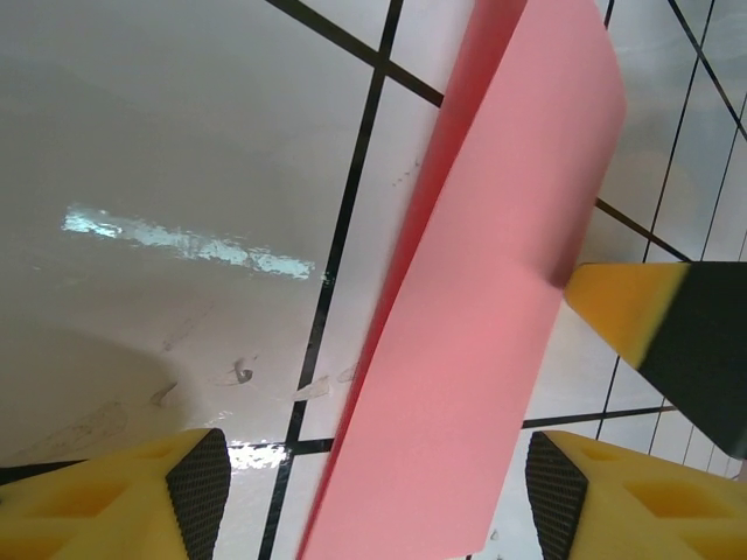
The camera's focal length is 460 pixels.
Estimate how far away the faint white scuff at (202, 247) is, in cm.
9.3
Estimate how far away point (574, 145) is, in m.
0.178
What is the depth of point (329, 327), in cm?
11.9
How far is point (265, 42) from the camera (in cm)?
9.5
